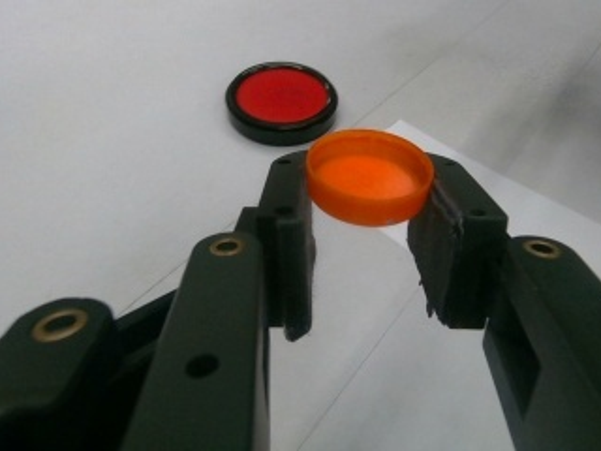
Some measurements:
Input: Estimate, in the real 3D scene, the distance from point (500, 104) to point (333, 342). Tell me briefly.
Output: 212 mm
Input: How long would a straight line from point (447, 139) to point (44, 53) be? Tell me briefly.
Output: roughly 277 mm
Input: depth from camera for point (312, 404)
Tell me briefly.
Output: Around 158 mm.
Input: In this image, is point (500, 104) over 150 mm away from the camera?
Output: Yes.
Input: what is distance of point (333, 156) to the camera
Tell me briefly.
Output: It's about 113 mm away.
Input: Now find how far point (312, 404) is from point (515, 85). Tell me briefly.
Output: Straight line: 267 mm.
